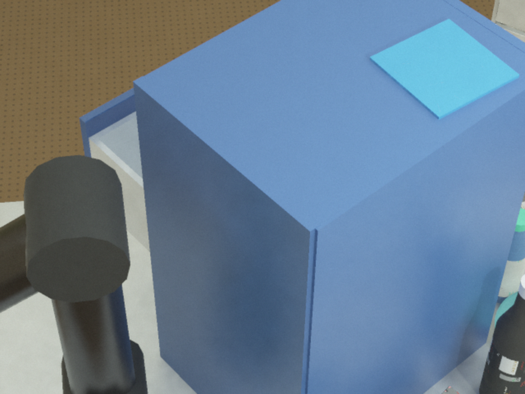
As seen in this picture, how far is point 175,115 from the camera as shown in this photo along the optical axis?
1168mm

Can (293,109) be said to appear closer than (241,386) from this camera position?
Yes

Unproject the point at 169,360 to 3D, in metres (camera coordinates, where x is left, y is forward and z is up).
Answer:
(0.121, 1.543, -0.213)

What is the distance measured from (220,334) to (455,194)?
324mm

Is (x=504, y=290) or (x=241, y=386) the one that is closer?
(x=241, y=386)

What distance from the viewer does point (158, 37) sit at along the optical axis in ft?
10.925

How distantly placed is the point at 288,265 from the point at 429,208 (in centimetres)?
17.0

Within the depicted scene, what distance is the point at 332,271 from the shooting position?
1138 millimetres

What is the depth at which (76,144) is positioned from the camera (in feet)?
9.992

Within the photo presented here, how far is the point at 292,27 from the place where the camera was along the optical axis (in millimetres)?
1260

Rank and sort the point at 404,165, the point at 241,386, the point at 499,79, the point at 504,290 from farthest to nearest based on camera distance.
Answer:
the point at 504,290 → the point at 241,386 → the point at 499,79 → the point at 404,165

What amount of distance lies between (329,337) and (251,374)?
159 millimetres

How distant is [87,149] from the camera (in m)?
1.446

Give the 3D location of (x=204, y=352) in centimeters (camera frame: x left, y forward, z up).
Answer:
(7.0, 142.8, -18.8)

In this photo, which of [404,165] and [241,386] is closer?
[404,165]

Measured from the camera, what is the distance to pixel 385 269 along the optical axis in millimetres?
1220

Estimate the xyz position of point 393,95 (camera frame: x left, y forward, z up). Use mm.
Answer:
(-132, 1190, 102)

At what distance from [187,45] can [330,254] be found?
89.00 inches

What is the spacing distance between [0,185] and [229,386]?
5.455ft

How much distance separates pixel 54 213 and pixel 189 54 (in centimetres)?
23.4

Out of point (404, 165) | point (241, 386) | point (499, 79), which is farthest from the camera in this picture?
point (241, 386)

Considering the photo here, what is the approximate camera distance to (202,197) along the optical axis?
1211 mm

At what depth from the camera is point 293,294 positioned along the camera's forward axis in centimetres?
116.0
